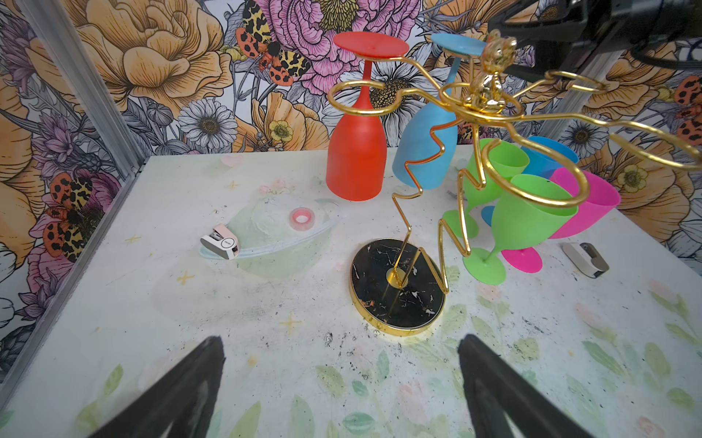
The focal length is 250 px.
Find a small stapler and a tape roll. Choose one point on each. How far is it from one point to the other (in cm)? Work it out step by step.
Small stapler: at (220, 243), depth ≈ 41.1 cm
Tape roll: at (301, 219), depth ≈ 49.2 cm
Difference in the image plane ≈ 12.5 cm
Depth difference = 49.2 - 41.1 = 8.1 cm
Total distance = sqrt(difference in the image plane^2 + depth difference^2) = sqrt(12.5^2 + 8.1^2) = 14.9 cm
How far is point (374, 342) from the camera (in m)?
0.351
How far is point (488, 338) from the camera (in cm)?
36.7
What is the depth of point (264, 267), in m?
0.417
